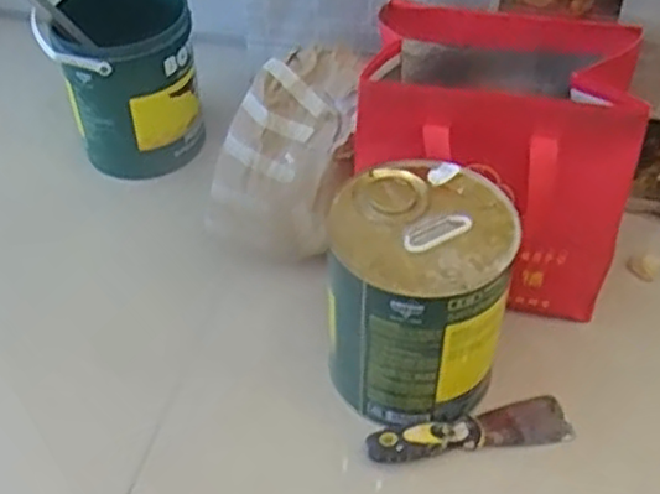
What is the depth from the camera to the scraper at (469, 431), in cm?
78.0
